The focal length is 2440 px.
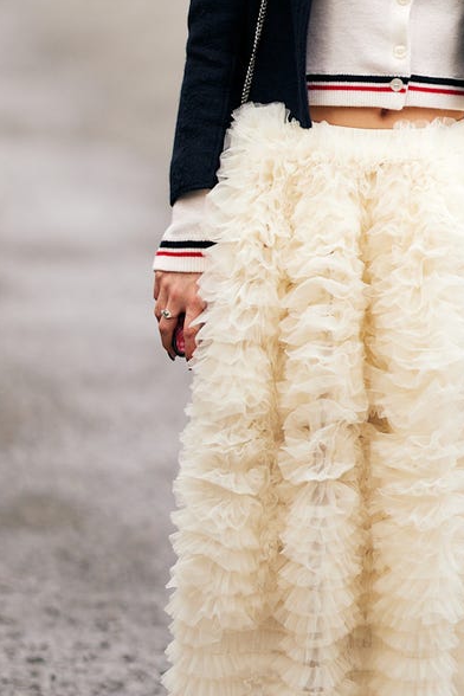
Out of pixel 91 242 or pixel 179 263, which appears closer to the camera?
pixel 179 263

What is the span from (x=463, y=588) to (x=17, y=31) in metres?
11.5

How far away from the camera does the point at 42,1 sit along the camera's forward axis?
16272 millimetres

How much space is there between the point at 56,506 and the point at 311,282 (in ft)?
7.62

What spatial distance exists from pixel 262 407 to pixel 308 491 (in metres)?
0.13

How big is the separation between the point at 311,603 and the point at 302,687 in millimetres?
124

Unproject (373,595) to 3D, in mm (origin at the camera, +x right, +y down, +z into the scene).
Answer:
(202, 352, 3497)

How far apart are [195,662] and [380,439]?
16.3 inches

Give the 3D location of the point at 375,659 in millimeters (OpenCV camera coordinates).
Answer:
(205, 443, 3499)

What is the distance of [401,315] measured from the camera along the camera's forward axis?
3397 mm

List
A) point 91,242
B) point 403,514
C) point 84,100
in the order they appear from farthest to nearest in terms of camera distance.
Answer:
point 84,100 > point 91,242 > point 403,514

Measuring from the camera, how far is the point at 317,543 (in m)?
3.44

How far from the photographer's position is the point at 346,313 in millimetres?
3395

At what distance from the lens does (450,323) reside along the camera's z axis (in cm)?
340

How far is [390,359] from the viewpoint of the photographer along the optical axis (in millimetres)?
3420

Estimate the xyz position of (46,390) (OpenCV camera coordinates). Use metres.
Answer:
(-0.50, 0.11, 6.65)

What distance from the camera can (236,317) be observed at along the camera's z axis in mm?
3414

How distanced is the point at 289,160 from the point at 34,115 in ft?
26.7

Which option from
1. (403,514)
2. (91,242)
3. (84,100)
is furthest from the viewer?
(84,100)

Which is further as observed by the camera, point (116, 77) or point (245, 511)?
point (116, 77)

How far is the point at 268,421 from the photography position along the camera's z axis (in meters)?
3.45

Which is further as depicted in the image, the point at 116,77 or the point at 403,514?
the point at 116,77

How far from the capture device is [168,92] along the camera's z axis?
12064 millimetres
